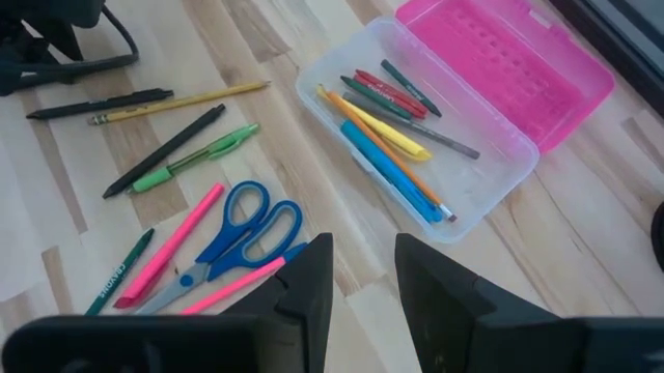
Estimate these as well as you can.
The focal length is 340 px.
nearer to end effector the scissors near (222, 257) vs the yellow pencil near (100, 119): the scissors
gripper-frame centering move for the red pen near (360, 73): right: 1.9 cm and up: 4.5 cm
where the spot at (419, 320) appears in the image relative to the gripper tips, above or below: below
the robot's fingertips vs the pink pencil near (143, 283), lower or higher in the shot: higher
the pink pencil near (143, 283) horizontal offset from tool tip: left: 17.6 cm
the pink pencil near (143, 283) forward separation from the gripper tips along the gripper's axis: 14.8 cm
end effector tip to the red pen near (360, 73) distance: 29.4 cm
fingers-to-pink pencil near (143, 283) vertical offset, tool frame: down: 12.4 cm
